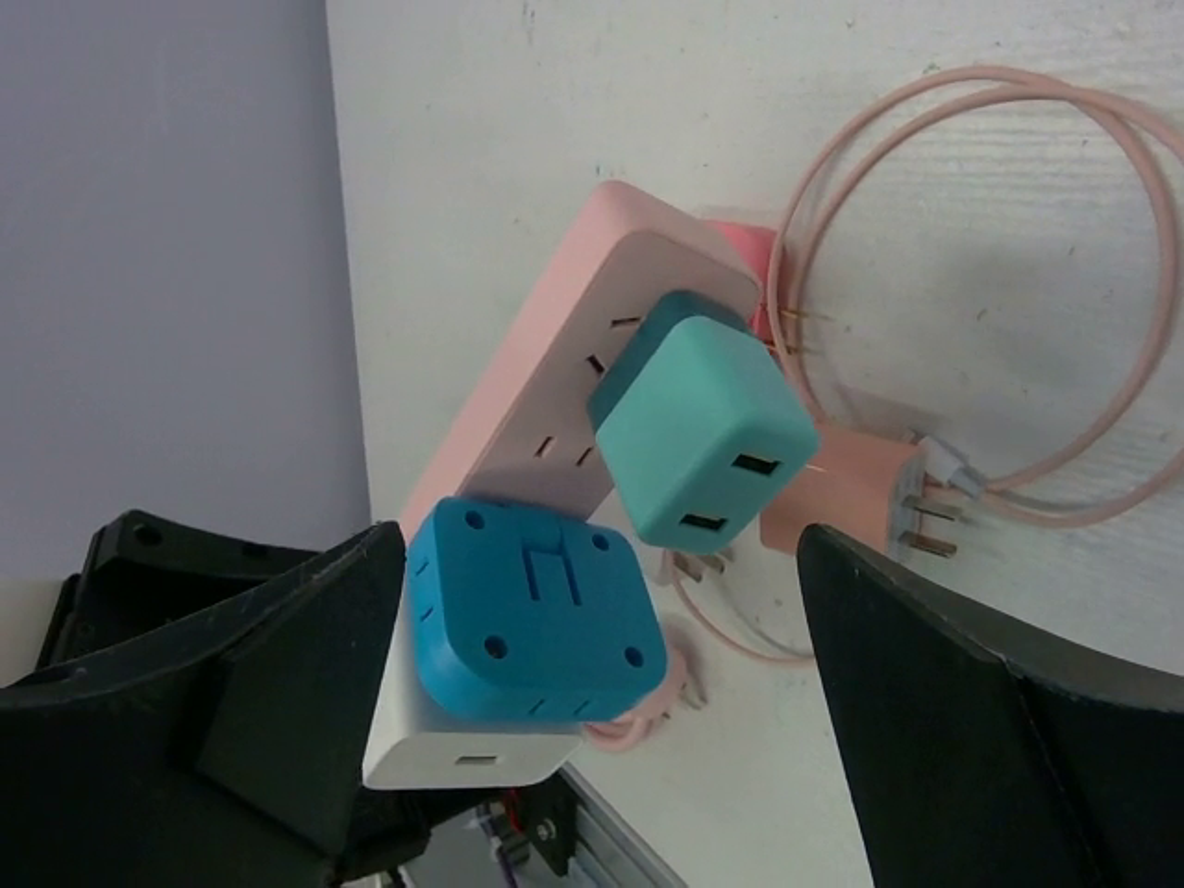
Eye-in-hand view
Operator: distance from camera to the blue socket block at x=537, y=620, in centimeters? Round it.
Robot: 17 cm.
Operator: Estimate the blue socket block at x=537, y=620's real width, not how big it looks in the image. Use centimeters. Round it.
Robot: 6 cm.
